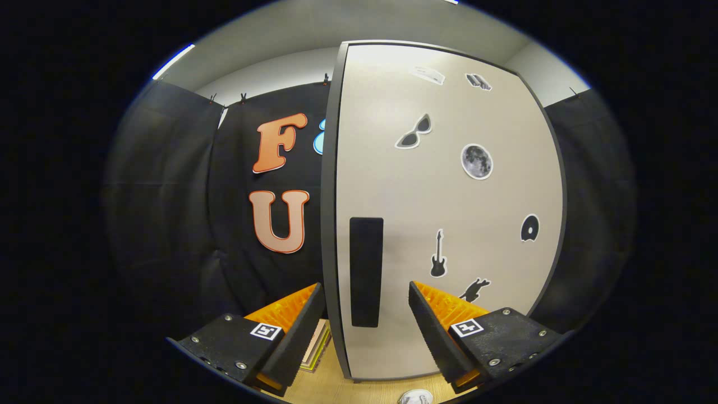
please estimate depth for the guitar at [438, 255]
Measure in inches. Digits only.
6.5
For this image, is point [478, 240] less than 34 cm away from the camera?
Yep
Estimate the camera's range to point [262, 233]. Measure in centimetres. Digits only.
75.3
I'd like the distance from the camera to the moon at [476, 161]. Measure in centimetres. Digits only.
15.9
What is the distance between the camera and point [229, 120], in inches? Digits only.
28.3
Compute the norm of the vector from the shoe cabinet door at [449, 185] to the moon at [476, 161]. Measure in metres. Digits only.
0.046
